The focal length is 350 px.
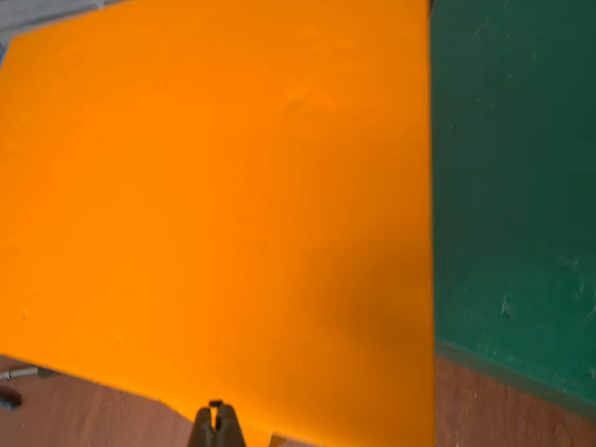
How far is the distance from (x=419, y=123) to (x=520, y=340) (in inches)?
5.82

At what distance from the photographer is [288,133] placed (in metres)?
0.174

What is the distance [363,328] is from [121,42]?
23.0 cm

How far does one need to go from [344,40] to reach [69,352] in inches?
7.97

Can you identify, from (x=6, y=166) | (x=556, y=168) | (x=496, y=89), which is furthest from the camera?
(x=496, y=89)

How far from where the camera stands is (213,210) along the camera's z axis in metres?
0.167

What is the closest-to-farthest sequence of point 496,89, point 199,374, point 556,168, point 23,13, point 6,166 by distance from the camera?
point 199,374
point 6,166
point 556,168
point 496,89
point 23,13

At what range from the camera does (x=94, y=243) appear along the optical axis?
0.175 m

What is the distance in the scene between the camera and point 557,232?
0.253m

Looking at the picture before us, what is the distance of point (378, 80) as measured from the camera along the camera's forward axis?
0.569ft

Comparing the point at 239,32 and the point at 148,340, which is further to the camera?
the point at 239,32

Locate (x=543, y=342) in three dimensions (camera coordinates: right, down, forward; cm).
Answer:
(13.5, 6.4, 23.3)

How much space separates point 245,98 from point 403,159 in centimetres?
8.4

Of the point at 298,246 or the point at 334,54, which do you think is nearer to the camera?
the point at 298,246

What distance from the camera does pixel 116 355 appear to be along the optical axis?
15.2cm

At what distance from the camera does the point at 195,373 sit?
0.145m

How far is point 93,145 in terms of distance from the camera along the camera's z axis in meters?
0.200

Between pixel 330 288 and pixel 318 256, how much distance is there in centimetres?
1.3

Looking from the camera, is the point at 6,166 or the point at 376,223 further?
the point at 6,166

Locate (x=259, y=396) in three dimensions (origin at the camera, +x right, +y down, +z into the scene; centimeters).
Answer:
(-1.7, 6.6, 14.0)

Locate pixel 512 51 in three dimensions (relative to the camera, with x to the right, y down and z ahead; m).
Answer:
(0.155, -0.120, 0.306)

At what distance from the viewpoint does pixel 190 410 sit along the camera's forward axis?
14.2 centimetres

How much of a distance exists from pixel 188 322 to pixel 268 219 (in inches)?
2.27
